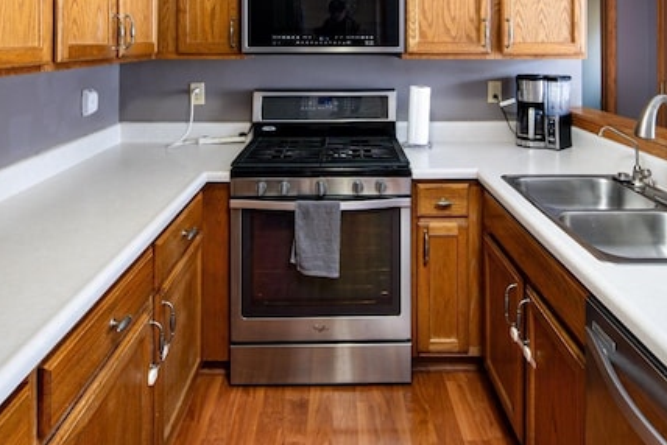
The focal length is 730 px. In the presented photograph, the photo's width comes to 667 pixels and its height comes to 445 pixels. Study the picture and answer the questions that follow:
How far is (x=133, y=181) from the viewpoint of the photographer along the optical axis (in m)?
2.52

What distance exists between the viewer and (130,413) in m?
1.78

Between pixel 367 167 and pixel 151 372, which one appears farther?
pixel 367 167

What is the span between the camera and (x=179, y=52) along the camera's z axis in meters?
3.13

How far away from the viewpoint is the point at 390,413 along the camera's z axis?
267 centimetres

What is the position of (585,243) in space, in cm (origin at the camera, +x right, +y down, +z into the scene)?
(59, 5, 169)

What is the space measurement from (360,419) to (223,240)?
838 millimetres

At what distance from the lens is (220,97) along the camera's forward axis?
3.46m

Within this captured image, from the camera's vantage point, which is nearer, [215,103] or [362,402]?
[362,402]

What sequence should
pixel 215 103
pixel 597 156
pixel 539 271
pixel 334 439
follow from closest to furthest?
pixel 539 271 < pixel 334 439 < pixel 597 156 < pixel 215 103

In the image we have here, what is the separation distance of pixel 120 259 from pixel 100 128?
5.89 ft

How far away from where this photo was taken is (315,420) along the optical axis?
8.60ft

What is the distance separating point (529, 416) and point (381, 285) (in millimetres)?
886

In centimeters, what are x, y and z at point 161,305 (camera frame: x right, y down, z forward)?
(-48, 23, 206)

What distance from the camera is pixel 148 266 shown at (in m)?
1.91

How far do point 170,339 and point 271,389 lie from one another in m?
0.82

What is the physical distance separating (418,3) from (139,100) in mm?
1387

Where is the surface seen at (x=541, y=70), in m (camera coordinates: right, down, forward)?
(1.00, -0.73, 3.44)

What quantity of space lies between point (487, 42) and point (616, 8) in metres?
2.80

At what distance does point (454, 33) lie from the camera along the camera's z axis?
311 cm

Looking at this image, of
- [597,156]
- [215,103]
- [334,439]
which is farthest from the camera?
[215,103]

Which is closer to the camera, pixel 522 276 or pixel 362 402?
pixel 522 276

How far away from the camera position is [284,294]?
112 inches
